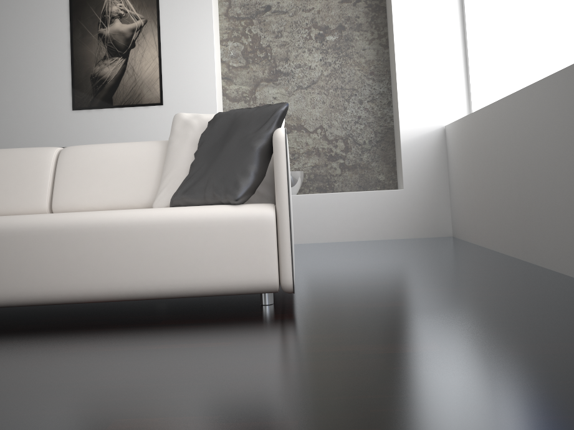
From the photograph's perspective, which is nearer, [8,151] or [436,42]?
[8,151]

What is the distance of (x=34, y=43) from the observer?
14.5 feet

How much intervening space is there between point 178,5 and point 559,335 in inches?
151

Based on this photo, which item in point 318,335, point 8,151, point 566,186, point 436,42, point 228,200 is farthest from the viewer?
point 436,42

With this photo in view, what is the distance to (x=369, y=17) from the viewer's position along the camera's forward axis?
4.54 metres

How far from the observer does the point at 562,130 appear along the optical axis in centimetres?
228

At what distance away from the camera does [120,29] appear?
4361mm

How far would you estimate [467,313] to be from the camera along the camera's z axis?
1.80 m

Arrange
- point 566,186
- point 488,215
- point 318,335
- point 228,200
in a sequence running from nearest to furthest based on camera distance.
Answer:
point 318,335, point 228,200, point 566,186, point 488,215

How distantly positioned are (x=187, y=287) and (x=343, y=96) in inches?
118

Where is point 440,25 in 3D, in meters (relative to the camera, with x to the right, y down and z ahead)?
(1.22, -1.51, 4.24)

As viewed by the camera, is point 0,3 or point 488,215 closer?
point 488,215

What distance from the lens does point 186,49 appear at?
4.35m

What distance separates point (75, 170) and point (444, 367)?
1.96 metres

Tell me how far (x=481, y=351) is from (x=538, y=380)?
22 centimetres

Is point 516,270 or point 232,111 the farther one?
point 516,270

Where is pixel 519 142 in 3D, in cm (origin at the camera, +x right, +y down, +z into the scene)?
(119, -37, 277)

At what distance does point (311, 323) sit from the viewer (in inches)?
70.2

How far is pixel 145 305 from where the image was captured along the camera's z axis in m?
2.23

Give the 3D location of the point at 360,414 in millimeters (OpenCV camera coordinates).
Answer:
(137, 369, 1067)

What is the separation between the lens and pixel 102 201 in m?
2.55

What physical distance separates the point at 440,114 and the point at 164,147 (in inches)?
97.9

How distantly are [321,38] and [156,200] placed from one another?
8.84ft
